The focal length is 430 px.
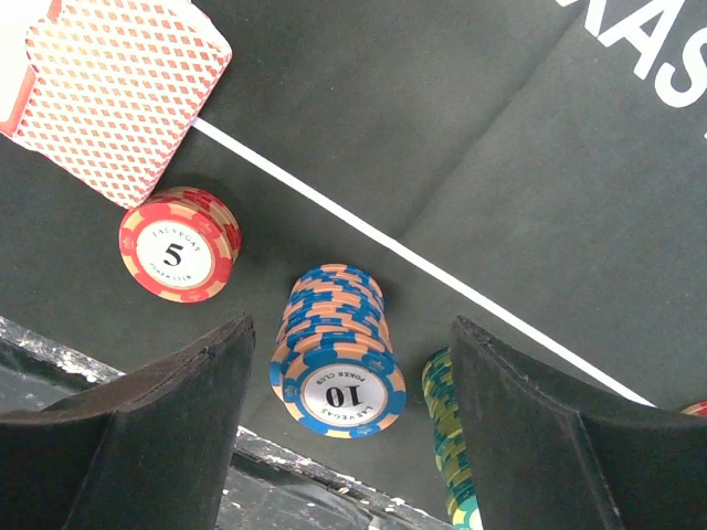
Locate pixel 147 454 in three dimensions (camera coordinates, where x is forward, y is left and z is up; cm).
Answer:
(7.5, 3.6, -3.2)

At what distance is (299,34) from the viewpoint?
0.136 m

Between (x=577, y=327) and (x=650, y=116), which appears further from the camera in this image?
(x=577, y=327)

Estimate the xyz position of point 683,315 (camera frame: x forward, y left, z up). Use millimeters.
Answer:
(182, -140, -19)

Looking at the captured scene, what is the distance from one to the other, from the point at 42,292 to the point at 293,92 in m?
0.142

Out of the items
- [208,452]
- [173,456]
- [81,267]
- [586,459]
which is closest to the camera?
[586,459]

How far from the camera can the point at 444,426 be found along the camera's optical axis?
0.169 m

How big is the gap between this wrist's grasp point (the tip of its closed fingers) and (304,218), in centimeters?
4.6

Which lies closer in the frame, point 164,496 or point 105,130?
point 164,496

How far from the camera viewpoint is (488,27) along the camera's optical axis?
13.3 cm

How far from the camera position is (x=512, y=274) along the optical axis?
175 mm

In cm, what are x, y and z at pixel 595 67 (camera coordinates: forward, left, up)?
(13.7, -7.7, 6.5)

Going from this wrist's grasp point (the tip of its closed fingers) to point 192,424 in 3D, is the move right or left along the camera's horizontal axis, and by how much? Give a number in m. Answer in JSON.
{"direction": "left", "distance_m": 0.034}

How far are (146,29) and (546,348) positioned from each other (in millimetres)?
191

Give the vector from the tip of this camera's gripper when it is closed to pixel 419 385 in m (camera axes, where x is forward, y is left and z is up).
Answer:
(0.058, -0.033, -0.036)

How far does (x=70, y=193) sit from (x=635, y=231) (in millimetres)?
217

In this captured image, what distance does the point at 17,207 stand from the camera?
0.168 meters

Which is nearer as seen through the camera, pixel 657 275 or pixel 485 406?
pixel 485 406

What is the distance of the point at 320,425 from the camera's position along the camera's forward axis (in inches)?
5.51

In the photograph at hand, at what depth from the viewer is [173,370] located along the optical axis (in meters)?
0.095

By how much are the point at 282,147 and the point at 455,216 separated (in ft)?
0.226

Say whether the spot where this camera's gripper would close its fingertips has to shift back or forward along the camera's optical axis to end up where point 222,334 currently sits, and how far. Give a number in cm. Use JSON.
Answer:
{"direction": "back", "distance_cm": 2.4}

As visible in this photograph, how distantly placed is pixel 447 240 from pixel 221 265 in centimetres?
8.6

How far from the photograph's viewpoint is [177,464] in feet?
0.289

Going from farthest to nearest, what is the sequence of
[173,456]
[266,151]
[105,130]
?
1. [266,151]
2. [105,130]
3. [173,456]

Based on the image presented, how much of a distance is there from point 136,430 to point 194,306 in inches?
4.80

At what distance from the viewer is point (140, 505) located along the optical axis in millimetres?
74
